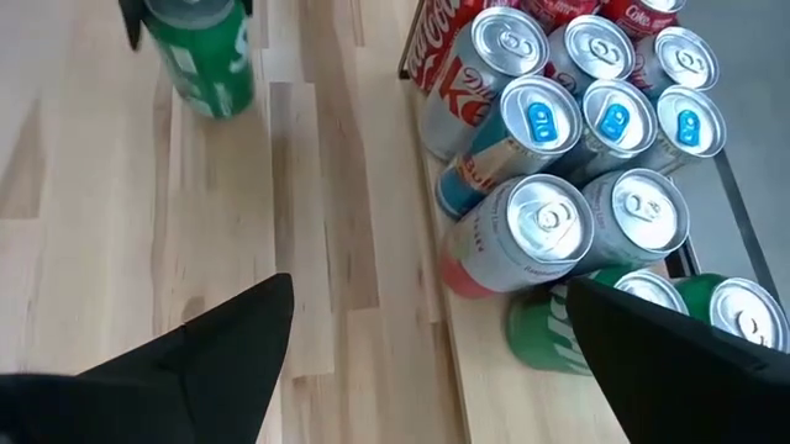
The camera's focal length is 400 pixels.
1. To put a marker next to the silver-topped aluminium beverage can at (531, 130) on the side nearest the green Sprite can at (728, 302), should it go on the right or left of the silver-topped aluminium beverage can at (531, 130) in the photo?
right
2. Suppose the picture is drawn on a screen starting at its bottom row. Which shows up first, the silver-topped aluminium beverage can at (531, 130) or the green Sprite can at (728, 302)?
the green Sprite can
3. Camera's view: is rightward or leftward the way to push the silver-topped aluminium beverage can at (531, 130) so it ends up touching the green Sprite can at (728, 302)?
rightward
